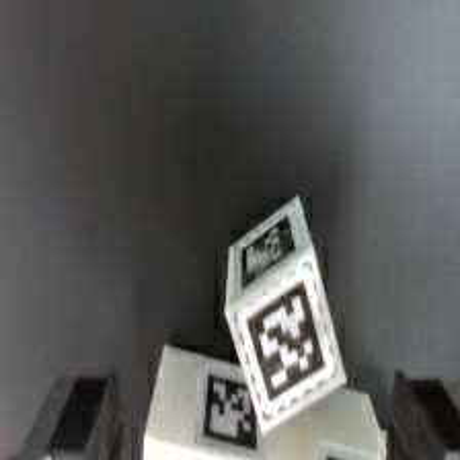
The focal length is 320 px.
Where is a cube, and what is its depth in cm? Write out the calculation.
Pixel: (276, 309)
Edges: (230, 330), (326, 301)
Apparent size = sqrt((326 - 230)**2 + (330 - 301)**2) = 100 px
True size ~ 3.1 cm
Depth = focal length * true size / apparent size = 320 * 3.1 / 100 = 9.9 cm
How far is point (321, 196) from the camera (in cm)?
12.7
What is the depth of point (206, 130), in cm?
12.3
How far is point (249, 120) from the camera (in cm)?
12.2
